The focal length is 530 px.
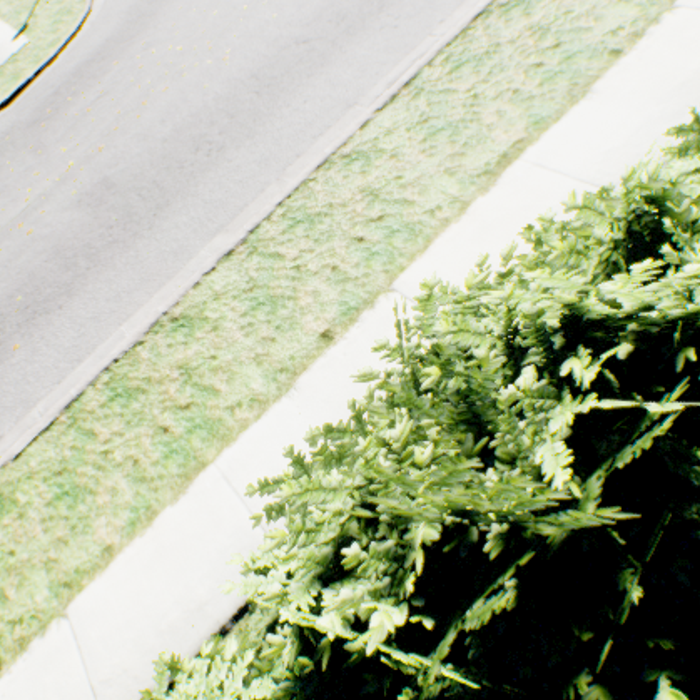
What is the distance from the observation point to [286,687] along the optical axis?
111 inches

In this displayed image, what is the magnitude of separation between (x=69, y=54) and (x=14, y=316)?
7.39 meters

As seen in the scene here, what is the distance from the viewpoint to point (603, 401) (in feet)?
9.24

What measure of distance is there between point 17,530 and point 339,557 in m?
3.81

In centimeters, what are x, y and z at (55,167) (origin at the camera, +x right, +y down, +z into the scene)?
(-507, -313, 867)

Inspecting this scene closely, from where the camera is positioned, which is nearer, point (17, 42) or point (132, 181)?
point (132, 181)

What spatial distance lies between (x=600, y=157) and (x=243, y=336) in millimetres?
3654

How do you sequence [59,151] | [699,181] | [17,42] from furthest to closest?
[17,42], [59,151], [699,181]

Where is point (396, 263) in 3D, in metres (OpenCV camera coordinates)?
(0.42, -0.82, 5.07)

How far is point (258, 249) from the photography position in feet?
19.1

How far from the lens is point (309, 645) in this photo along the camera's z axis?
9.35ft

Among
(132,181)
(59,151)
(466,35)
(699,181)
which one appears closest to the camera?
(699,181)

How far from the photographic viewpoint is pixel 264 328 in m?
5.23

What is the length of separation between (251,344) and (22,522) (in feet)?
9.40

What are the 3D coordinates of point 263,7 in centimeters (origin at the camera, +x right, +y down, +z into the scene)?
(-150, -583, 881)

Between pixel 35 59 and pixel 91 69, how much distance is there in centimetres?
250

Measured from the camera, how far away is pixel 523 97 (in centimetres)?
556

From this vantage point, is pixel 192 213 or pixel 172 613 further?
pixel 192 213

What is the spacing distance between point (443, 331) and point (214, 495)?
2.69 m

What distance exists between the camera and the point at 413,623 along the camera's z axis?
121 inches

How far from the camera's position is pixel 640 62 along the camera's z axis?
527cm

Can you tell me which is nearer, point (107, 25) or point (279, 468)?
point (279, 468)

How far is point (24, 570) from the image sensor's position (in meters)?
4.79
